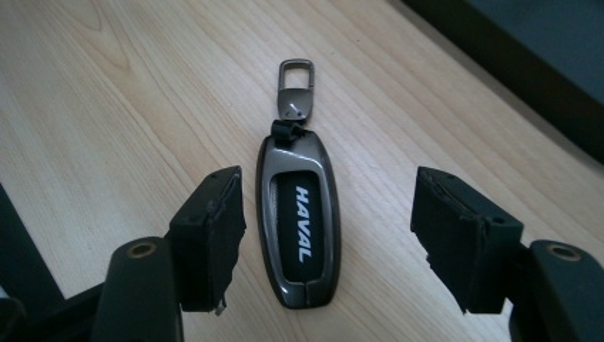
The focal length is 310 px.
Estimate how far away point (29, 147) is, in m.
0.186
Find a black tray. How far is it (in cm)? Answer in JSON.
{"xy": [542, 57], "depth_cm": 15.4}
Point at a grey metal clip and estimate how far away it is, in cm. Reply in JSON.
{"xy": [297, 89], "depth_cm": 17.9}
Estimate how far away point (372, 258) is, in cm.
16.0
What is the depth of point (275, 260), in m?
0.149
